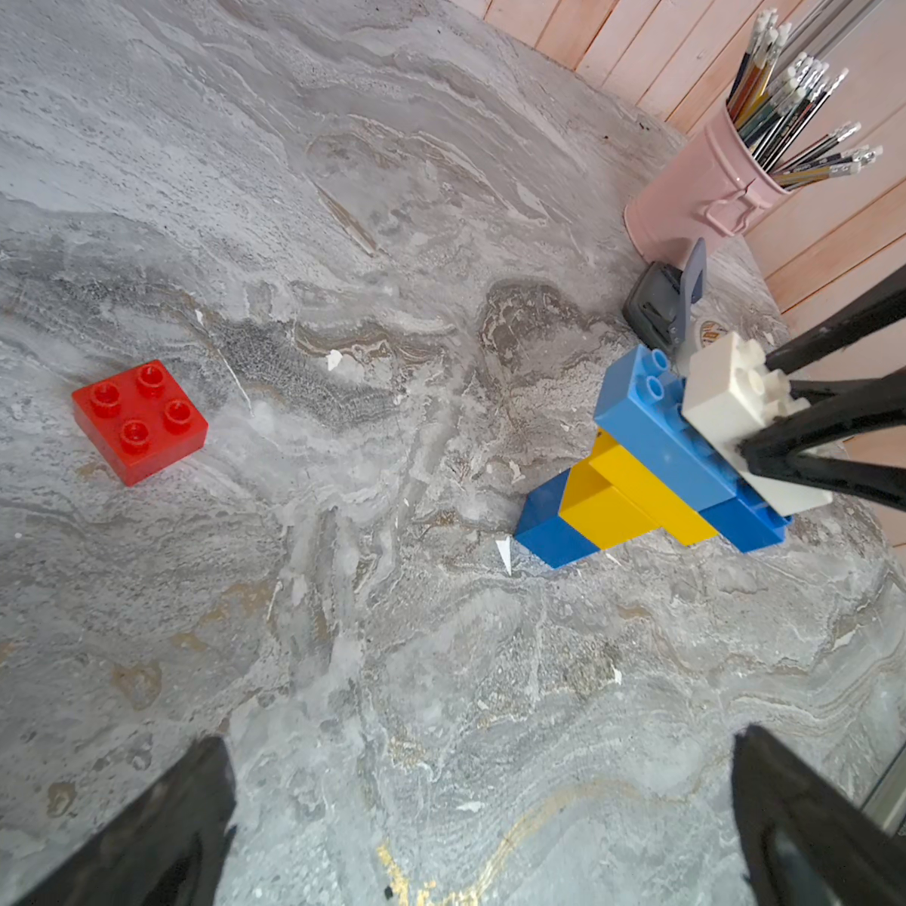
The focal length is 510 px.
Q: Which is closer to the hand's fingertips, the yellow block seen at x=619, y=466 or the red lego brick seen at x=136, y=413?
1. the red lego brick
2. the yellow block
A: 2. the yellow block
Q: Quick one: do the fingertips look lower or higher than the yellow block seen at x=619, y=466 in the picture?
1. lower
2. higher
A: 1. lower
